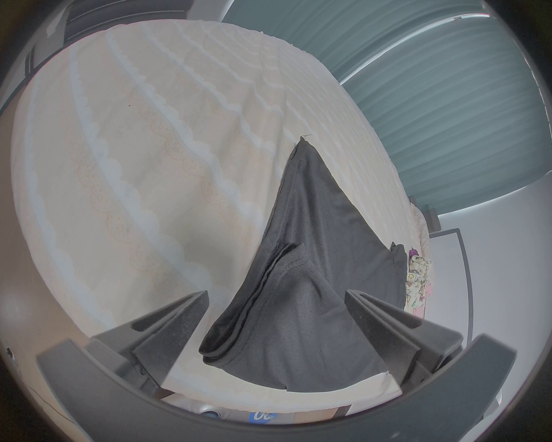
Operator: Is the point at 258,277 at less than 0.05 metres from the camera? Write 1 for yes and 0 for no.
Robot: 0
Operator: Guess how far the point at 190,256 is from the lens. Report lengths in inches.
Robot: Estimated at 4.2 inches.
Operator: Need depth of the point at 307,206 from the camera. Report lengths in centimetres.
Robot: 19.6 centimetres, roughly.
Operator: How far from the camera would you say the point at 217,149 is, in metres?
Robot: The camera is 0.140 metres from the point at 217,149.
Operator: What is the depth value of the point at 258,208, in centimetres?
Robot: I'd say 15.3 centimetres.
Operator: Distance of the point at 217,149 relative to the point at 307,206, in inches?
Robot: approx 5.1 inches
